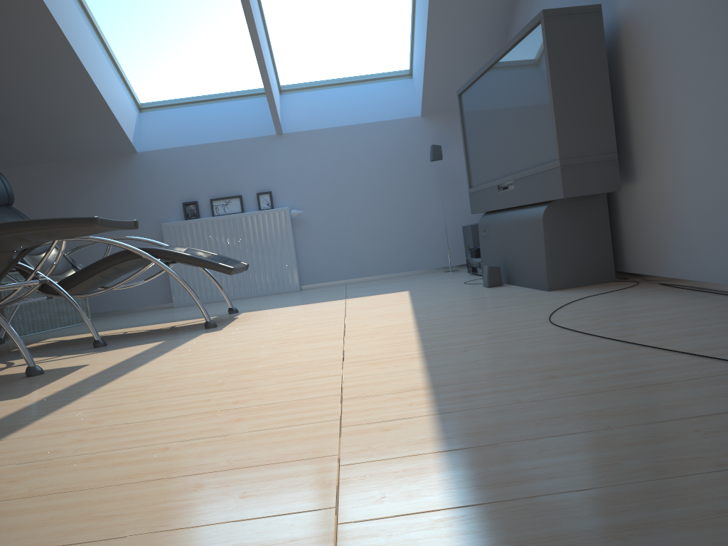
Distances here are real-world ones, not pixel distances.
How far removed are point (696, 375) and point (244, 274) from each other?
4830 mm

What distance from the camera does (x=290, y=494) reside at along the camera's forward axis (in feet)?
3.64

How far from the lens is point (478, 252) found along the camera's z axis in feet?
16.6

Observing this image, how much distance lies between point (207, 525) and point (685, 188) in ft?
8.52

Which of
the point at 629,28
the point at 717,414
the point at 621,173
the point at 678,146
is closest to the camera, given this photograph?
the point at 717,414

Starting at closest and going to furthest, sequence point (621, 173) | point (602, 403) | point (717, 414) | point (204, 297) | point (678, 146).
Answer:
point (717, 414) → point (602, 403) → point (678, 146) → point (621, 173) → point (204, 297)

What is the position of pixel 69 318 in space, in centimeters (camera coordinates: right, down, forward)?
(-247, 38, 529)

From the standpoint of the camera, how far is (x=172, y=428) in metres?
1.65

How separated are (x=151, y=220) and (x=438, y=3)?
3.25m

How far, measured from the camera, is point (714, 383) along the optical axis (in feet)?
4.68

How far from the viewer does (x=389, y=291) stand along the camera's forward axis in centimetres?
470

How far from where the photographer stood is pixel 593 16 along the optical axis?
3.20 meters

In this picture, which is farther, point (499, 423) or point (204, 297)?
point (204, 297)

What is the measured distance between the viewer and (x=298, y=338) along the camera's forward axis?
2943 millimetres

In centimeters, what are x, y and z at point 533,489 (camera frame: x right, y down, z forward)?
(27, 34, 100)

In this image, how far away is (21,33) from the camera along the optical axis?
15.0 feet

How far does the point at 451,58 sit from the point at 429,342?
3666mm

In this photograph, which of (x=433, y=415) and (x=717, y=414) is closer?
(x=717, y=414)

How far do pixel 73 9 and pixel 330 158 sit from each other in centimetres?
243

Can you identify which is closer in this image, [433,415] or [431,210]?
[433,415]

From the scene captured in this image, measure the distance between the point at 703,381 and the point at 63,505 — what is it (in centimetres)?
139

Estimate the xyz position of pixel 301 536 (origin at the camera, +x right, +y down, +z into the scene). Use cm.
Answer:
(-9, 39, 94)

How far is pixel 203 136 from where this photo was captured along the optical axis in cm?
603
